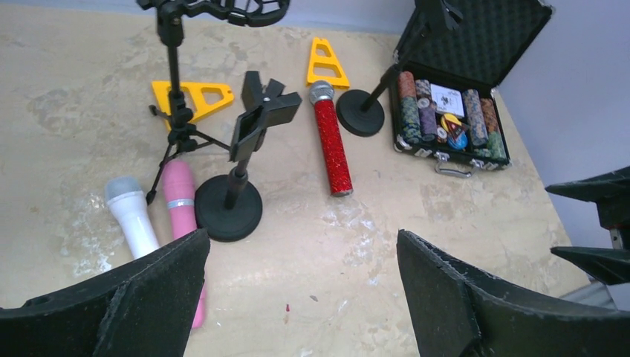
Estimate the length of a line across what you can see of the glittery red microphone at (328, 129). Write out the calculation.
Actual size: about 22.9 cm
Edge pixels: (319, 80), (341, 196)
Size in pixels = sqrt((341 - 319)^2 + (196 - 80)^2) = 118 px
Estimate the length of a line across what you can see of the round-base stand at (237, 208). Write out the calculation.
Actual size: about 10.3 cm
Edge pixels: (195, 208), (262, 208)
Size in pixels = 262 - 195 = 67 px
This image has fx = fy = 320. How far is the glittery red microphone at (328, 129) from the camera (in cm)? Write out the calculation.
Depth = focal length * actual size / size in pixels = 320 * 22.9 / 118 = 62.1 cm
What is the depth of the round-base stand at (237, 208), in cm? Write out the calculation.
Depth = focal length * actual size / size in pixels = 320 * 10.3 / 67 = 49.2 cm
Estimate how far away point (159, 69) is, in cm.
56.0
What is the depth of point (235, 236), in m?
0.489
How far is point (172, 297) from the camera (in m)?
0.108
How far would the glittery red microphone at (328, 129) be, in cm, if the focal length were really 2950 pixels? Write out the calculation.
Depth = focal length * actual size / size in pixels = 2950 * 22.9 / 118 = 572.5 cm
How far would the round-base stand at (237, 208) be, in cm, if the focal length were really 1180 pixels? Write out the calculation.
Depth = focal length * actual size / size in pixels = 1180 * 10.3 / 67 = 181.4 cm
